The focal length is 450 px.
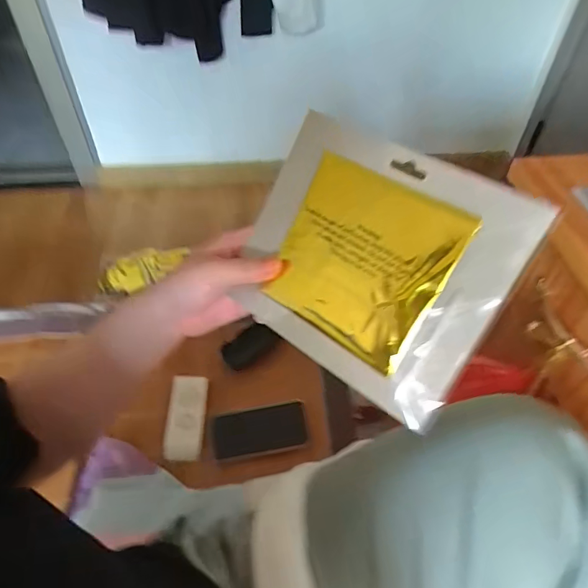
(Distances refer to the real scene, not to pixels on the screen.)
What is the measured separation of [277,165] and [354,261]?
1456 mm

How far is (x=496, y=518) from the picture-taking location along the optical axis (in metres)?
0.322

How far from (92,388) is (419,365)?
32.6 cm

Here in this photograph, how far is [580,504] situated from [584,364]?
226 millimetres

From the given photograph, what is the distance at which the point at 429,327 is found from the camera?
0.297 meters

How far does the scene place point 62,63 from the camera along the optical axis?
58.53 inches

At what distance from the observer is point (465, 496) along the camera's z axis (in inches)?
13.09

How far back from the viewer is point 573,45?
1.389 meters

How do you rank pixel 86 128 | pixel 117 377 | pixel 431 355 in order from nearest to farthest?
1. pixel 431 355
2. pixel 117 377
3. pixel 86 128

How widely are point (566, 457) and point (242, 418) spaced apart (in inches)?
18.63

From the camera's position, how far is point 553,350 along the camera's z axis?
51.4 centimetres

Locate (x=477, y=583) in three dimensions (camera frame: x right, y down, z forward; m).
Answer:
(0.132, 0.208, 0.319)

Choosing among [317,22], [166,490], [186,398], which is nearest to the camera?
[166,490]

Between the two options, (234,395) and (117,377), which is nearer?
(117,377)

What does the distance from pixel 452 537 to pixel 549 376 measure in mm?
274

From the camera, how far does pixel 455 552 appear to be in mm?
329

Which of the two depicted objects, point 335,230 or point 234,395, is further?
point 234,395

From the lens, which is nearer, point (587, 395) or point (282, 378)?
point (587, 395)

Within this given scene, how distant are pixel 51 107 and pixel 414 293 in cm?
190.9

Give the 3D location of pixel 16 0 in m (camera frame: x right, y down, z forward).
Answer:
(-0.861, -0.909, 1.381)

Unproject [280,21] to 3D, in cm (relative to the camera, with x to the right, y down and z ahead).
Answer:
(-4.0, -82.3, 134.4)

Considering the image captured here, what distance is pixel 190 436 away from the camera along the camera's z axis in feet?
2.264

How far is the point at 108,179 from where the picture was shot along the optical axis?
5.630ft
